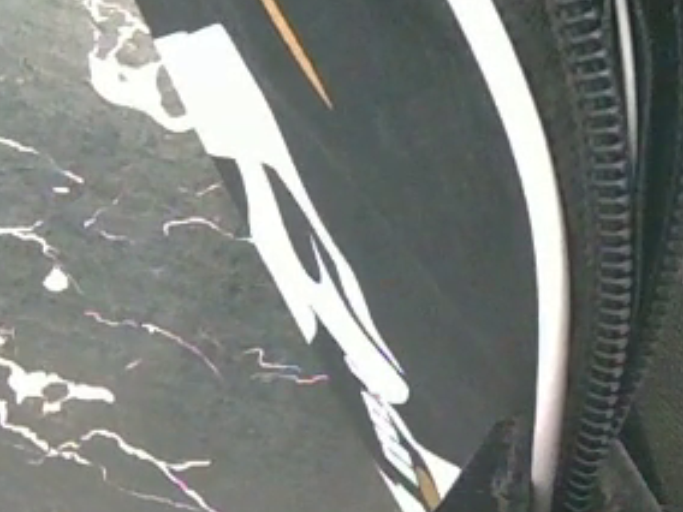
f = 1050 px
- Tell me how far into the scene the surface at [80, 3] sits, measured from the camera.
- 10.9in.
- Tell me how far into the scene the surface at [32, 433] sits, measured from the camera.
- 12.2in.
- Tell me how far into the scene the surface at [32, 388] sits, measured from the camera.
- 12.0in.
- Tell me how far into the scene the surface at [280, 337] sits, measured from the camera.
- 11.8in.
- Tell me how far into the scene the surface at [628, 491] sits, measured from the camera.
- 4.3in.
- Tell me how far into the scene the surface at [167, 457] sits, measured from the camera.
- 12.2in.
